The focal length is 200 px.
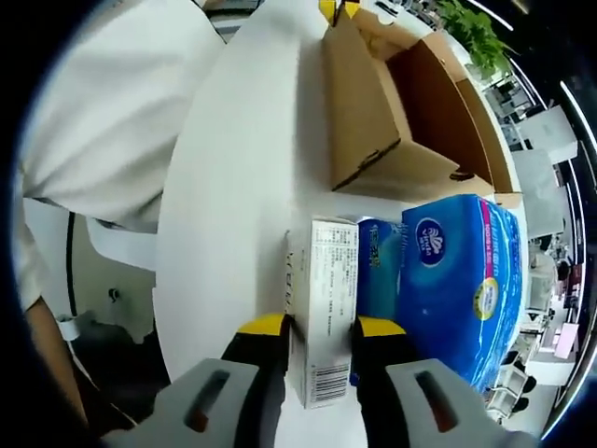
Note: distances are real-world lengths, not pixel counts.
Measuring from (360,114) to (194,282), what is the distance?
18.2 centimetres

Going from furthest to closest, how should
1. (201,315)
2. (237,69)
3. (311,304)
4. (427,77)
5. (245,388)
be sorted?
1. (427,77)
2. (237,69)
3. (201,315)
4. (311,304)
5. (245,388)

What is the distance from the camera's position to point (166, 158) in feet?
0.52

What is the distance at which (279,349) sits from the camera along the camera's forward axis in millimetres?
70

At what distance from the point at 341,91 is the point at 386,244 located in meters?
0.15

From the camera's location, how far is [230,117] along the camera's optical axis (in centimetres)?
15.5

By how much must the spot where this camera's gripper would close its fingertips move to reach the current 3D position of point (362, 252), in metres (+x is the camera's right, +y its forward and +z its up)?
(0.022, 0.008, 0.038)

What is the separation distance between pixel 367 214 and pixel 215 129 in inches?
6.57

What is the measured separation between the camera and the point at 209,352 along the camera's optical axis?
4.81 inches

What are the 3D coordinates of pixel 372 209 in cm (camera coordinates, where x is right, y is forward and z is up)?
(5.7, 18.9, 1.8)

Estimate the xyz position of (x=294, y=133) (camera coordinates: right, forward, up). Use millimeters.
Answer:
(-20, 174, 90)

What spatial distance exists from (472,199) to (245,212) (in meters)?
0.15

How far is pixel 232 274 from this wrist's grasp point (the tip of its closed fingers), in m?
0.08

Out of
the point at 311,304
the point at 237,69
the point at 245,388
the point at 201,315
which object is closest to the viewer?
the point at 245,388

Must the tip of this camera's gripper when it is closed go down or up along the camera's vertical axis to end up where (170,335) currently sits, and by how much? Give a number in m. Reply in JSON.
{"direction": "down", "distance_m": 0.035}

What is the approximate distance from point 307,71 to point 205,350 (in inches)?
12.65

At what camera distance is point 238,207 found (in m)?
0.15

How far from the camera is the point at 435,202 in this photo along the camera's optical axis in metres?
0.08

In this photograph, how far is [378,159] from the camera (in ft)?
0.36

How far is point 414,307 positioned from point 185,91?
0.28m

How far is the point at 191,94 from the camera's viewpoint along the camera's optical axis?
0.471 ft

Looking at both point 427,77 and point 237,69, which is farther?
point 427,77

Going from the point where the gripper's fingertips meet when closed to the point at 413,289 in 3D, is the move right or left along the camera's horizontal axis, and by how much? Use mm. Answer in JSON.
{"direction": "right", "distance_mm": 41}

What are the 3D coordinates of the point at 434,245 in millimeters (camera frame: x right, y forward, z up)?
(57, 82, -9)

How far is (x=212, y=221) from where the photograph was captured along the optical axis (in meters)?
0.14

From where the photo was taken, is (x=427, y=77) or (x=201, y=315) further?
(x=427, y=77)
